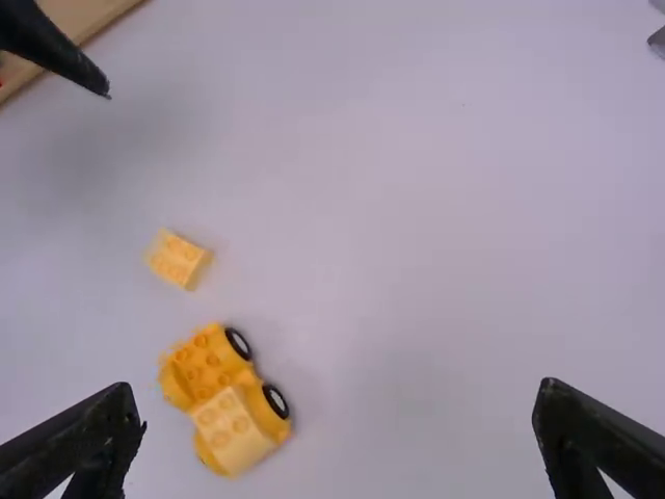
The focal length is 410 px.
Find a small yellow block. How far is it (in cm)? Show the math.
Location: (177, 259)
Opposite edges: (152, 247), (201, 272)
Size in the image = √((201 - 152)² + (272 - 247)²) = 55 px
Actual size ≈ 4.2 cm
Depth = focal length · actual size / size in the image = 410 · 4.2 / 55 = 31.3 cm
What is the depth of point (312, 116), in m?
0.339
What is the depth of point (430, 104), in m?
0.327
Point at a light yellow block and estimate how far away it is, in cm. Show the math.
Location: (230, 431)
Opposite edges: (209, 400), (254, 464)
Size in the image = √((254 - 209)² + (464 - 400)²) = 78 px
Actual size ≈ 4.9 cm
Depth = focal length · actual size / size in the image = 410 · 4.9 / 78 = 25.8 cm
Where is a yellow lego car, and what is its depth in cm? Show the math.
Location: (209, 378)
Opposite edges: (186, 343), (262, 459)
Size in the image = √((262 - 186)² + (459 - 343)²) = 139 px
Actual size ≈ 9.4 cm
Depth = focal length · actual size / size in the image = 410 · 9.4 / 139 = 27.7 cm
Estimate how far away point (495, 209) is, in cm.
30.2
